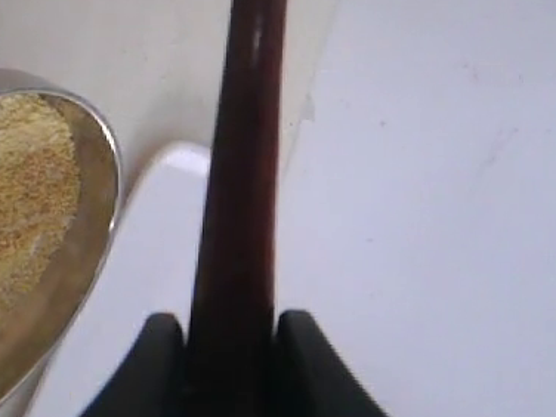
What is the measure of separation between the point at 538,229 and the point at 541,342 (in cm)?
8.6

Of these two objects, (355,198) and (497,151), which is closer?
(497,151)

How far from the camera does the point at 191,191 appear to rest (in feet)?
1.57

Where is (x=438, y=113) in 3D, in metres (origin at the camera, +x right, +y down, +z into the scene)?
(0.117, -0.070, 0.539)

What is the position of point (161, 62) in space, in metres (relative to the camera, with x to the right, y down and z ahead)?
(-0.062, -0.078, 0.384)

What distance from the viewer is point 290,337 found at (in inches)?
4.21

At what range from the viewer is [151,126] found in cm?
40.2

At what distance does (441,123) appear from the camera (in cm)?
54.0

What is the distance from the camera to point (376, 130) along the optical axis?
0.57m

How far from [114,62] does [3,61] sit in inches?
2.85

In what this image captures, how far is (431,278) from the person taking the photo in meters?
0.58

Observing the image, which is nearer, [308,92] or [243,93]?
[243,93]

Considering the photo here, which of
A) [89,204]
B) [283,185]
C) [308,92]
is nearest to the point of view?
[89,204]

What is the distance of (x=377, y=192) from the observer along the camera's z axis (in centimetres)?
58.5

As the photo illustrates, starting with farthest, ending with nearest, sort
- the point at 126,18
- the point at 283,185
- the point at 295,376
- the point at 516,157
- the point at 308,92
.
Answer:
the point at 283,185 → the point at 308,92 → the point at 516,157 → the point at 126,18 → the point at 295,376

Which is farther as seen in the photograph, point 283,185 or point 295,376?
point 283,185

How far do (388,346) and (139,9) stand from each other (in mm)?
383

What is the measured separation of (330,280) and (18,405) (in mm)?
296

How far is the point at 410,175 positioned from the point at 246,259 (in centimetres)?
46.8

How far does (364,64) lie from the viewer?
0.56m

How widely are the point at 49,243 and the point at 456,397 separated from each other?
0.42 metres

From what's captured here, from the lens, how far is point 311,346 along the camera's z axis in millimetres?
105

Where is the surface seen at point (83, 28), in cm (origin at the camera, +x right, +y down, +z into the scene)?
(-8.6, -7.9, 31.5)
